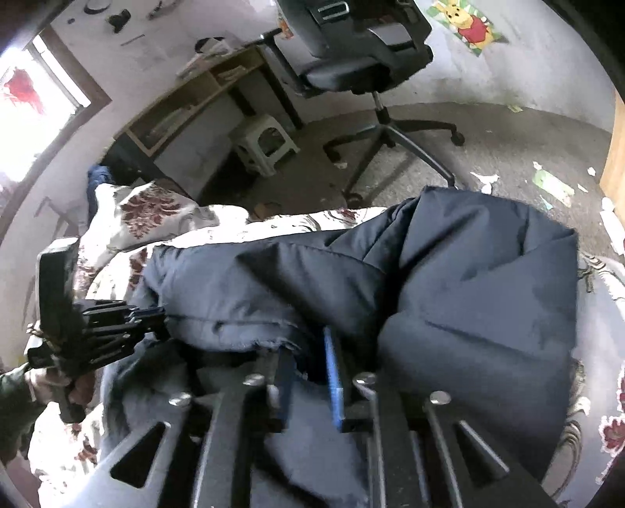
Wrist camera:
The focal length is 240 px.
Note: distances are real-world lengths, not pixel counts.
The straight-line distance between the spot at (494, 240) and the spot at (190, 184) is 53.4in.
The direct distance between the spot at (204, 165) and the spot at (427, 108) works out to 52.7in.
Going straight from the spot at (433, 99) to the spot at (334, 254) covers 60.2in.
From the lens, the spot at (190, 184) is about 44.9in away.
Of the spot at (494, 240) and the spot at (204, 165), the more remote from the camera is the spot at (204, 165).
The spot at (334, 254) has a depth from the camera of 6.0in.
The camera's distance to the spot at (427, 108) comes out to 40.2in.
